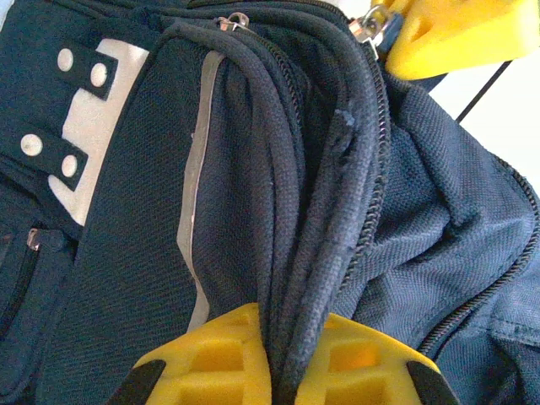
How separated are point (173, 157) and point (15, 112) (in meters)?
0.151

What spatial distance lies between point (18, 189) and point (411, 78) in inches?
9.89

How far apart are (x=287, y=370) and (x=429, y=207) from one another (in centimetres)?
8.6

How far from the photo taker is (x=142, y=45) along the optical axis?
191 millimetres

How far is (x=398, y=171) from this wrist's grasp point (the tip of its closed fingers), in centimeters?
7.1

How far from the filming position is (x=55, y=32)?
0.219 metres

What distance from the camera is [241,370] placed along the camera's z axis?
62 mm

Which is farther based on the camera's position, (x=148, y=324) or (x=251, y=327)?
(x=148, y=324)

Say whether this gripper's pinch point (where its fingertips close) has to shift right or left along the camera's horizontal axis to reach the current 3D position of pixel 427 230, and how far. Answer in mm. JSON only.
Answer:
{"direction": "right", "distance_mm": 56}

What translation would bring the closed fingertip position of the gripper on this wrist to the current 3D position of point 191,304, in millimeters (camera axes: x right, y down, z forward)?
(-35, 9, 52)

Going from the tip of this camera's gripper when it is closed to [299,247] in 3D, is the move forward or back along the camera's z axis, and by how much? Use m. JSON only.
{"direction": "back", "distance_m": 0.019}

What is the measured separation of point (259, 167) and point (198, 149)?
2.25 inches

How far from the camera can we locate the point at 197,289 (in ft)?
0.457

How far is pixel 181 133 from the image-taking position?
147mm

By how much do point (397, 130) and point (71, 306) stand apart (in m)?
0.201

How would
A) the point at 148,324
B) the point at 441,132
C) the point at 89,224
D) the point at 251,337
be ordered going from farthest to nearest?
the point at 89,224, the point at 148,324, the point at 441,132, the point at 251,337

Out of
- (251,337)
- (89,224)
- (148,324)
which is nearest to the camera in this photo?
(251,337)

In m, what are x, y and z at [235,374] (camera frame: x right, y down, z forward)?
(-0.006, 0.031, 0.061)

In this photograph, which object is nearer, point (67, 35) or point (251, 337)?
point (251, 337)

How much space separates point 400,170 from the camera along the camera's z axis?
0.121 meters

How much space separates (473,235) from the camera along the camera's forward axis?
12.2cm

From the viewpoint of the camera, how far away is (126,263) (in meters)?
0.168

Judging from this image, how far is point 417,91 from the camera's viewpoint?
11.3 cm

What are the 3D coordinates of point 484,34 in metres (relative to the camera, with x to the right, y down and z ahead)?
(0.056, -0.044, 0.085)

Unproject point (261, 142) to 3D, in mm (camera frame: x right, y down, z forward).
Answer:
(-2, -16, 86)

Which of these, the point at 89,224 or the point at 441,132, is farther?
the point at 89,224

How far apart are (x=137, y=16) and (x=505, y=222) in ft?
0.719
